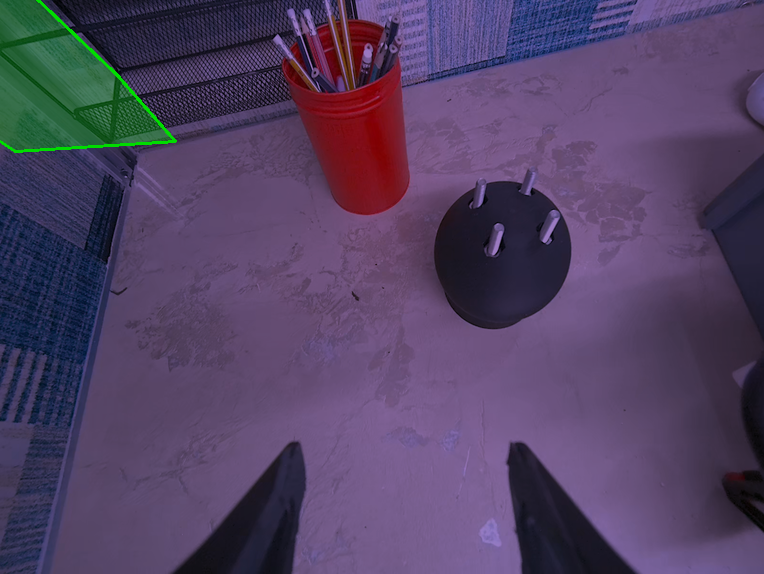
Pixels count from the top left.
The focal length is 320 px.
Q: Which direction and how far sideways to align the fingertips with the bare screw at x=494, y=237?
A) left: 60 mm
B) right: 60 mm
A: B
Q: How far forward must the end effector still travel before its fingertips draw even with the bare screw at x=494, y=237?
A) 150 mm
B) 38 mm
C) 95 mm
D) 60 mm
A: A
